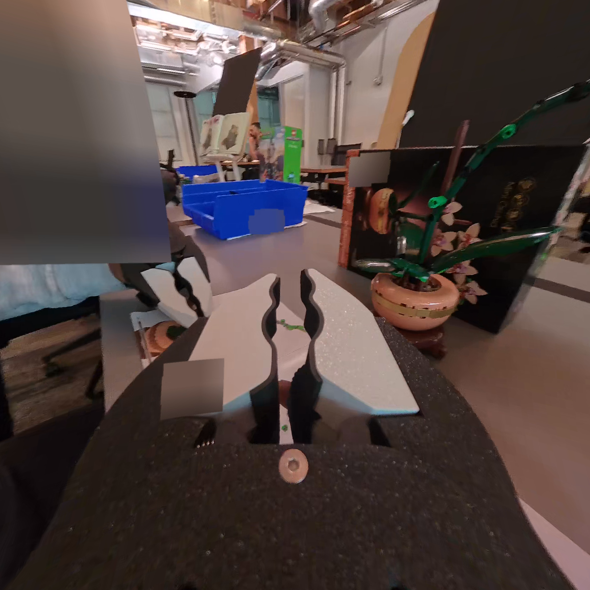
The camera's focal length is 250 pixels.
Point x=42, y=560 to point x=585, y=210, how far? Answer in mm. Tell me briefly.
Around 2132 millimeters, point to point.

Point x=27, y=304 or point x=42, y=560, farther from camera? Tell me briefly.
Point x=27, y=304 sits farther back.

Identify the one closer to the camera: point x=471, y=236 or point x=585, y=210. Tell me briefly.
Point x=471, y=236, it seems.

Give the depth of point x=574, y=36 relative to the camera. Answer in mm. Tell me briefly.
273 millimeters or so.

